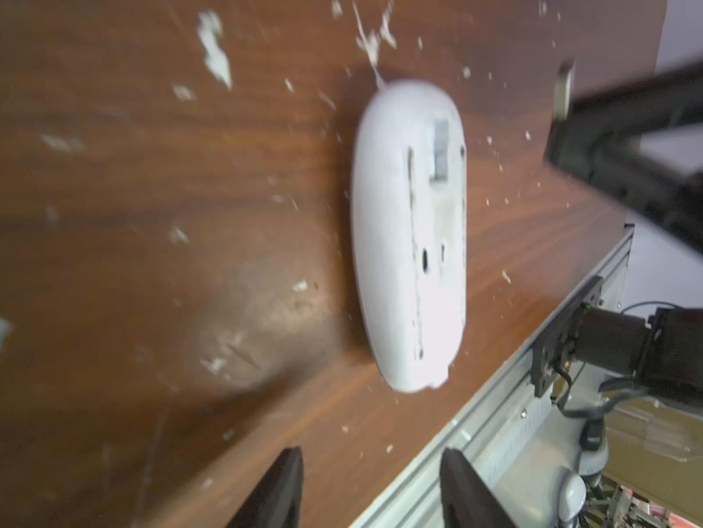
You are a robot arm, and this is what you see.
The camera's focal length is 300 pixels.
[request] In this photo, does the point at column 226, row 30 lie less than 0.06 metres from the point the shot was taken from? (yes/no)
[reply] No
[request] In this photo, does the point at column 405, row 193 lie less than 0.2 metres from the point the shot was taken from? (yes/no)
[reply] Yes
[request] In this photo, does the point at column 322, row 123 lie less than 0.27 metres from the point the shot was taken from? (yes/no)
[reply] Yes
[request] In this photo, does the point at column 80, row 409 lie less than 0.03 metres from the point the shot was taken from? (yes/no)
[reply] No
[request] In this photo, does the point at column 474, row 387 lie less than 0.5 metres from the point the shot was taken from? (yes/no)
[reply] Yes
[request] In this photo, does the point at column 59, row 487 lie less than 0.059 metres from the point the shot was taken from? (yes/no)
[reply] No
